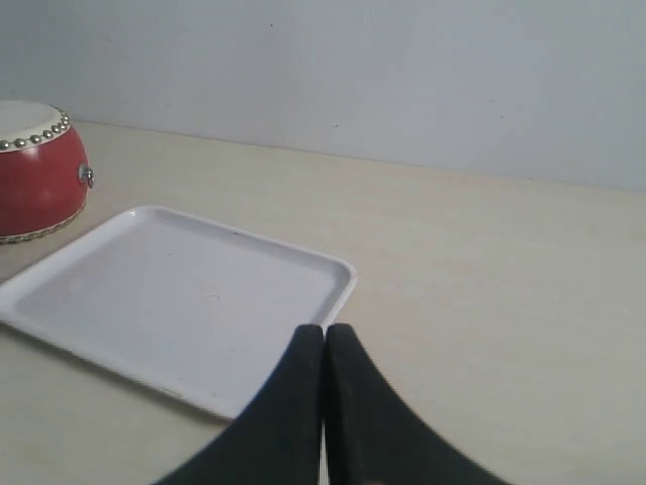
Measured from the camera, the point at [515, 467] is 299 mm away.
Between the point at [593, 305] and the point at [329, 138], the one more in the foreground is the point at [593, 305].
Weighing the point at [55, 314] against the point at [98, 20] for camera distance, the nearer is the point at [55, 314].
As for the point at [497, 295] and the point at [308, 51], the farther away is the point at [308, 51].
